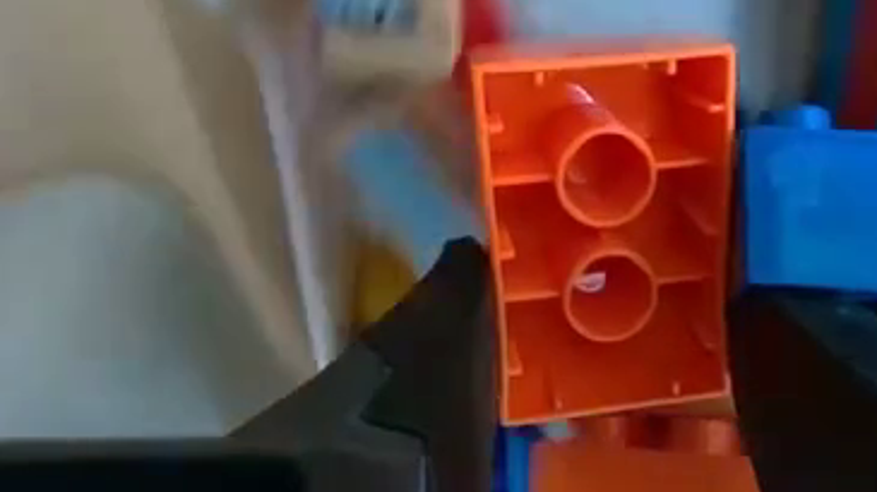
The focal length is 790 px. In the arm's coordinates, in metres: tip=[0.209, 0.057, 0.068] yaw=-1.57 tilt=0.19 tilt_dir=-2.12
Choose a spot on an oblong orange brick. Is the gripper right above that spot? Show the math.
Oblong orange brick: at (606, 234)
Going straight down, the gripper lands at: (617, 277)
Error right in the picture ≈ -0.003 m
Error up in the picture ≈ 0.009 m
Picture right, in the arm's axes = (cos(yaw), sin(yaw)) = (cos(-1.57), sin(-1.57)) = (0.001, -1.000)
Picture up, in the arm's axes = (-sin(yaw), cos(yaw)) = (1.000, 0.001)
Move = error right * picture right + error up * picture up = -0.003 * (0.001, -1.000) + 0.009 * (1.000, 0.001) = (0.009, 0.003) m
Target = tip + move = (0.209, 0.057) + (0.009, 0.003) = (0.218, 0.060) m
Distance to move = sqrt(0.009^2 + 0.003^2) = 0.009 m
Lined up (within 0.02 m)? 0.009 < 0.02, so yes
